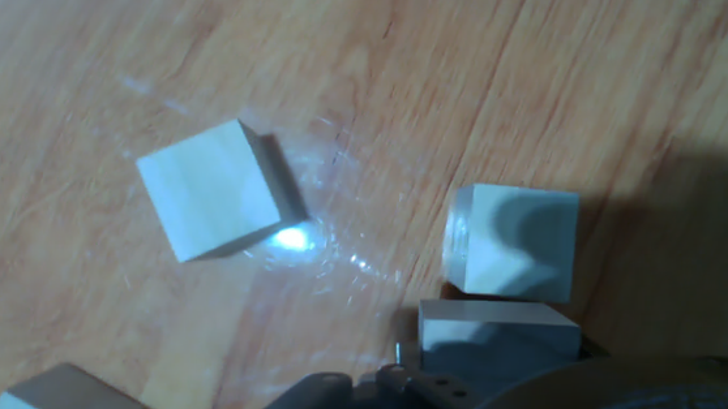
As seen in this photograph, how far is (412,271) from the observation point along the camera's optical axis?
0.312 m

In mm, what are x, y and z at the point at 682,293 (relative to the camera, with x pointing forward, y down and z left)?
(308, 48, -170)

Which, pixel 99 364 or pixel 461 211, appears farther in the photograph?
pixel 99 364

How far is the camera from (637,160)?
0.310 metres

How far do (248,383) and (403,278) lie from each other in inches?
3.89

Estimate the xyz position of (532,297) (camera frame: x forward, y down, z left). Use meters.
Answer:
(0.259, 0.042, -0.075)

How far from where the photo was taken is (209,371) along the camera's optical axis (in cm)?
31.4

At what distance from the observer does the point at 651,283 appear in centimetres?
30.8

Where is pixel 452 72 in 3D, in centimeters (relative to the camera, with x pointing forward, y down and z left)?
(31.4, -7.1, -4.7)

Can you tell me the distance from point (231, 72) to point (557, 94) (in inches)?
6.83

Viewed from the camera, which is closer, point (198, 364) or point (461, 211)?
point (461, 211)

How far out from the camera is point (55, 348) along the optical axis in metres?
0.316

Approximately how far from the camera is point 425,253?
312 mm

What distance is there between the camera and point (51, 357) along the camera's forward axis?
0.316 m

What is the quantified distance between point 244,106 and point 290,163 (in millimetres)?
39

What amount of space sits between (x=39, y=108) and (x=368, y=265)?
190mm

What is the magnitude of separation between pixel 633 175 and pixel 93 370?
0.303 m

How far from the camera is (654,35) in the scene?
12.26 inches

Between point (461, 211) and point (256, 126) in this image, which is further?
point (256, 126)

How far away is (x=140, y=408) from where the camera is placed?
0.309m

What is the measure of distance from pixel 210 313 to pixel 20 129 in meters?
0.138
